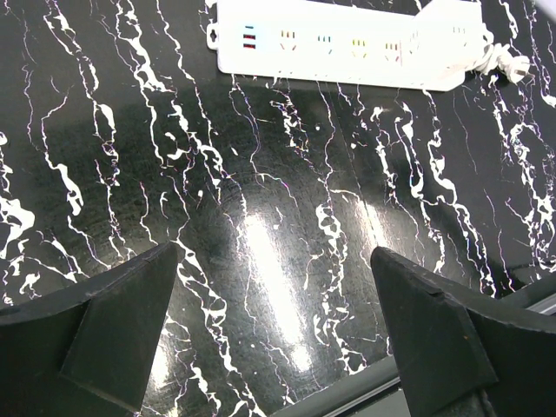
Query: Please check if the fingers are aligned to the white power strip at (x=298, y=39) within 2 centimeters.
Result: no
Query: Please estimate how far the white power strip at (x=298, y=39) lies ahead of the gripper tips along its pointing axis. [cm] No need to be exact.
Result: 30
